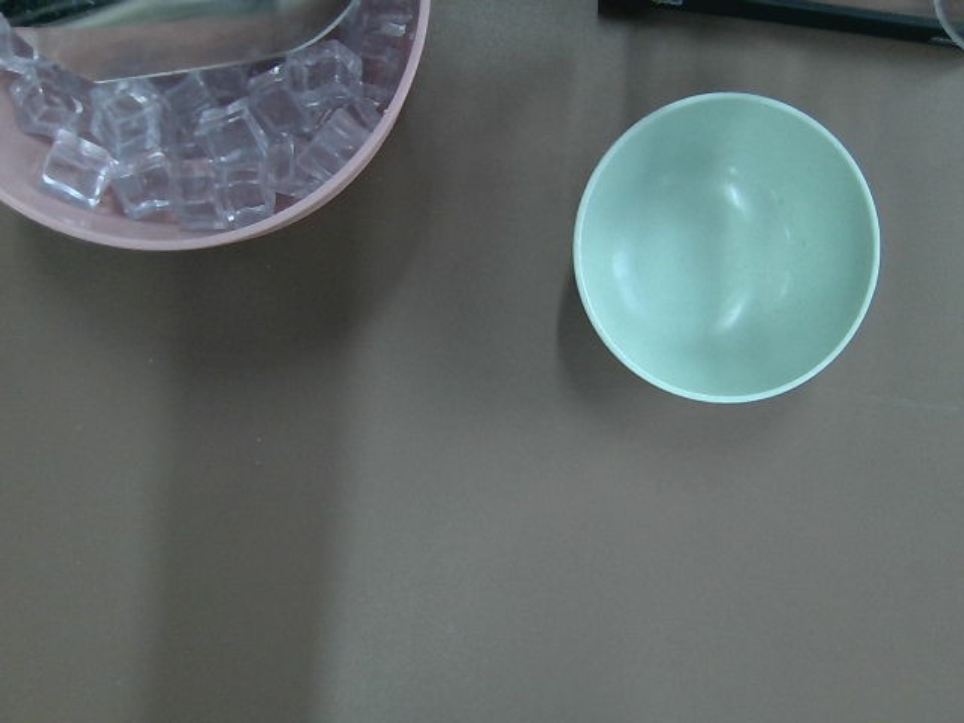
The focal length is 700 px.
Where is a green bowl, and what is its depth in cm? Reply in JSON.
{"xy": [728, 247], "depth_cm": 35.3}
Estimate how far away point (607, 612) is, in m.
0.362
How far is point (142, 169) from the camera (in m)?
0.296
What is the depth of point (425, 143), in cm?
35.3
